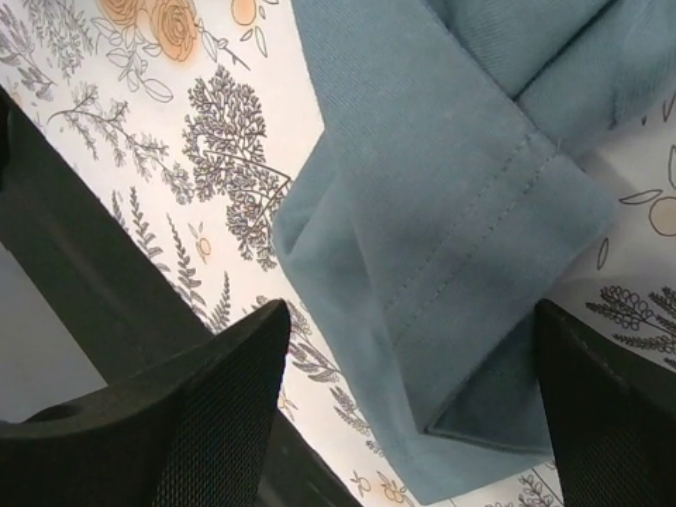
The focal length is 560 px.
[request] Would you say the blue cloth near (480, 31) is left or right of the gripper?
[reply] right
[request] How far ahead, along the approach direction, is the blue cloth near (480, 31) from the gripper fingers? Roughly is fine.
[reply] 2 cm
